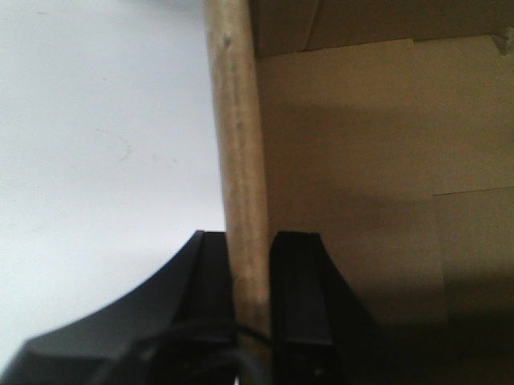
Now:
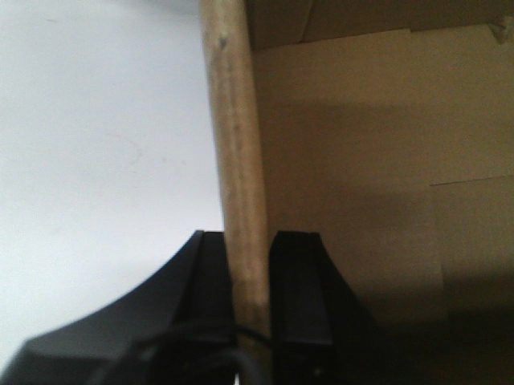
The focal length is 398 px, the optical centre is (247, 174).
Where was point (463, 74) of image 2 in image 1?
[464, 84]
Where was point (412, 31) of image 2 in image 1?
[414, 39]
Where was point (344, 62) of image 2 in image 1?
[346, 68]
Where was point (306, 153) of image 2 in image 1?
[305, 160]
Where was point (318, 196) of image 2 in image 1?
[317, 204]
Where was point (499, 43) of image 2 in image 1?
[503, 54]
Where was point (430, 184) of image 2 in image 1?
[429, 194]
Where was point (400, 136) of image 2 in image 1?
[400, 145]
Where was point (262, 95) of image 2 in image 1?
[262, 100]
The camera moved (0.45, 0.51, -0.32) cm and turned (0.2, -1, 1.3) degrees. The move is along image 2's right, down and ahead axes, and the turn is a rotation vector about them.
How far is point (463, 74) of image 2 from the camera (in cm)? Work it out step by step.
Match in image 1: (464, 84)
Lens distortion: small
With the camera's turn undone = (464, 84) rotated by (-0.2, 1, -1.3) degrees = (471, 80)
Parallax in x = 471 - 463 = 8 px, too small to triangulate
Depth ≈ 32.1 cm
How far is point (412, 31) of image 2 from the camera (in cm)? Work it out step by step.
Match in image 1: (414, 39)
Lens distortion: small
With the camera's turn undone = (414, 39) rotated by (-0.2, 1, -1.3) degrees = (419, 36)
Parallax in x = 419 - 412 = 7 px, too small to triangulate
Depth ≈ 32.9 cm
